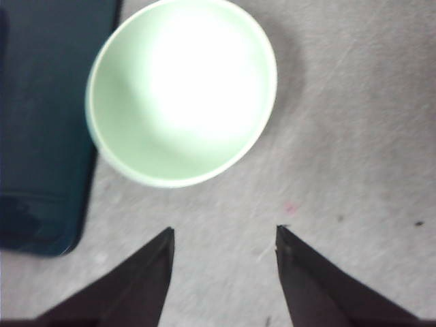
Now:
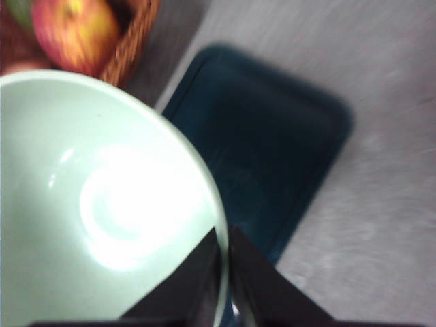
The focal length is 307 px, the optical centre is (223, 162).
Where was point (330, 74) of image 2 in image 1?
out of view
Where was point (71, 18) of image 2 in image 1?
out of view
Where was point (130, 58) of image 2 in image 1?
out of view
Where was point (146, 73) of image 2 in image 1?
out of view
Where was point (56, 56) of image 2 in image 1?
out of view
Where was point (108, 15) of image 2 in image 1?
out of view
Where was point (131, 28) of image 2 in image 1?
out of view
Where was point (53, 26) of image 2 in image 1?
out of view
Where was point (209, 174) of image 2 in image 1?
moved
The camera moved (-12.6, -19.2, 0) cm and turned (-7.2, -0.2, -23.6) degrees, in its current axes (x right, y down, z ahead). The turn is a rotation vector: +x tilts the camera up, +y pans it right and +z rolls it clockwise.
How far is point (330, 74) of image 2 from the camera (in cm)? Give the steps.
Match in image 1: out of view, so can't triangulate
Estimated depth ≈ 28.2 cm
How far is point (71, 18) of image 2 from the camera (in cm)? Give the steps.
Match in image 1: out of view, so can't triangulate
Estimated depth ≈ 24.4 cm
